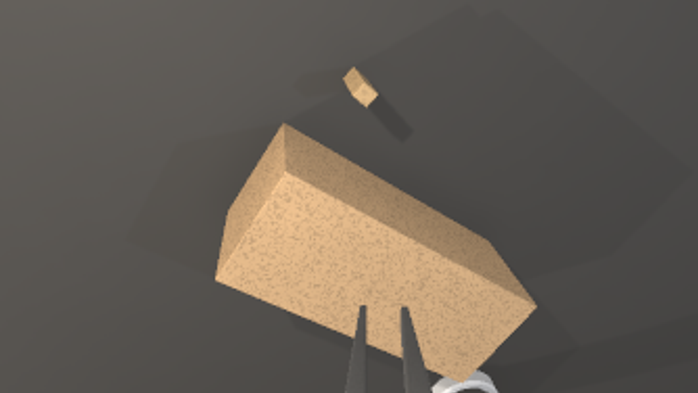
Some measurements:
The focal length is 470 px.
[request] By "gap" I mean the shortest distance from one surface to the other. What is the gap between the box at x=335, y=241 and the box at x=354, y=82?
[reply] 2.3 inches
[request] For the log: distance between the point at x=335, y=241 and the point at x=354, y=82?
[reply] 5.0 inches
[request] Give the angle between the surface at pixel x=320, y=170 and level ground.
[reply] 90°
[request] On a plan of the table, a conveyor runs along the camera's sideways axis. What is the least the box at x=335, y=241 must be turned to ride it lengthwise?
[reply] 34°
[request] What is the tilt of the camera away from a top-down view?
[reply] 28°
